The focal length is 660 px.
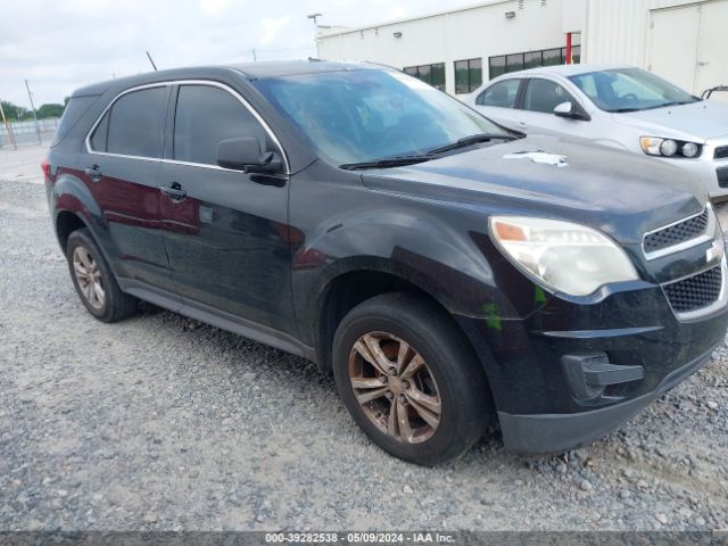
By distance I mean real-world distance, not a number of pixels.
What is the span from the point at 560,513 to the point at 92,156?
12.6ft

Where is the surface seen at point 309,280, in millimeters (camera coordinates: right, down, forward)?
(-252, 34, 3078)

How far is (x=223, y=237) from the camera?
3498 mm

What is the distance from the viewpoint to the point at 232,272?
3527mm

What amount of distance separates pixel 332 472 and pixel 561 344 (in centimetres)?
121

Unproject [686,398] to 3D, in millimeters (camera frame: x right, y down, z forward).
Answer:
(1624, 633, 3330)

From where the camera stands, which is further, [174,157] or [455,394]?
[174,157]

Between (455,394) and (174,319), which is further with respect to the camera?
(174,319)

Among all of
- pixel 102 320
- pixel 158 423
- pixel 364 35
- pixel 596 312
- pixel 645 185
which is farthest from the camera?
pixel 364 35

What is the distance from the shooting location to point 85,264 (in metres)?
5.10

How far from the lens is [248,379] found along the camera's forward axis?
394 cm

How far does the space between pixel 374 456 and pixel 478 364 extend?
2.55 feet

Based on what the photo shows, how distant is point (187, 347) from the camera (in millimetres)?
4527

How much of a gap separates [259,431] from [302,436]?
23cm

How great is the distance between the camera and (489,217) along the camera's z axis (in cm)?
252

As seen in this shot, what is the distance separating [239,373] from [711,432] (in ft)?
8.39

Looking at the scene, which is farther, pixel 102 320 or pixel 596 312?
pixel 102 320

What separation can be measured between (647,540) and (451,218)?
4.54 ft

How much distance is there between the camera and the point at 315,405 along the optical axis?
11.8 feet

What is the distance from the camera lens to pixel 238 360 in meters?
4.23

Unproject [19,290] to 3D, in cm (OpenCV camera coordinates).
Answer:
(-327, 17, 628)

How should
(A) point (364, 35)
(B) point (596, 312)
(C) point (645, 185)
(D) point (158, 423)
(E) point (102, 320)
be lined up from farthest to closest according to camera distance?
(A) point (364, 35), (E) point (102, 320), (D) point (158, 423), (C) point (645, 185), (B) point (596, 312)

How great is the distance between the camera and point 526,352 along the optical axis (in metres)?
2.43
